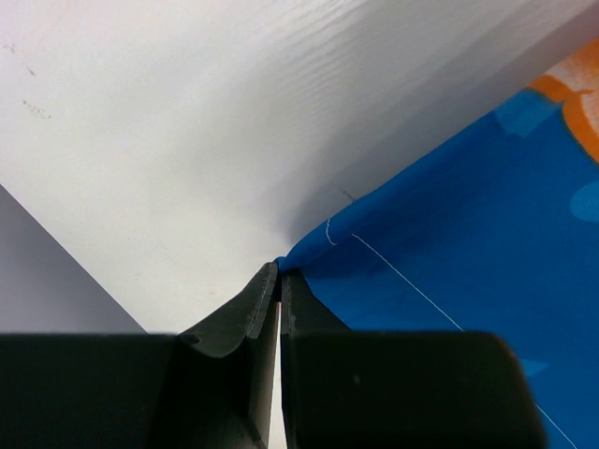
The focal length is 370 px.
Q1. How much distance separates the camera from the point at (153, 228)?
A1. Around 0.194 m.

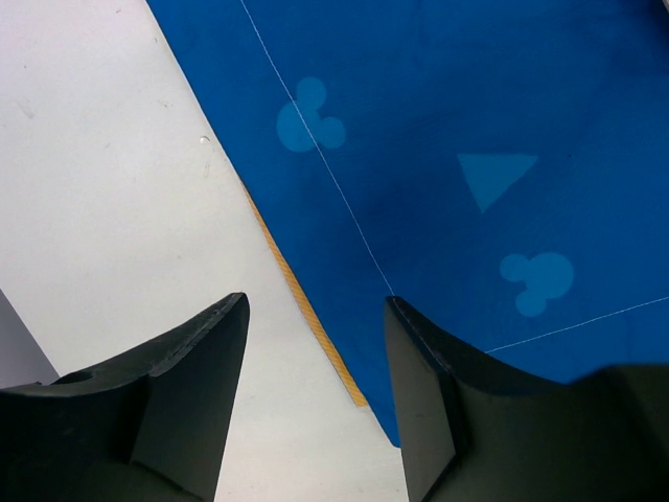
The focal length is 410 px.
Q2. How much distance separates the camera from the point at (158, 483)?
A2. Around 0.076 m.

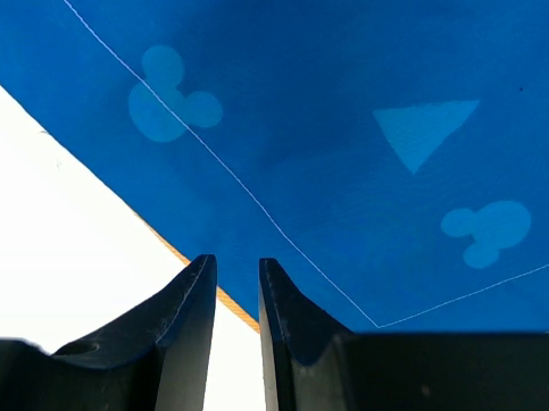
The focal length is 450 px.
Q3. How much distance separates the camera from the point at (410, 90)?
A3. Around 0.157 m.

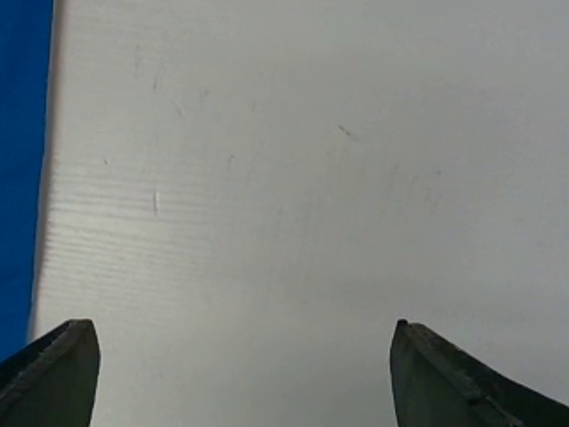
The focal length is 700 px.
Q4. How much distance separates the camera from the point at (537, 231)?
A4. Around 0.327 m.

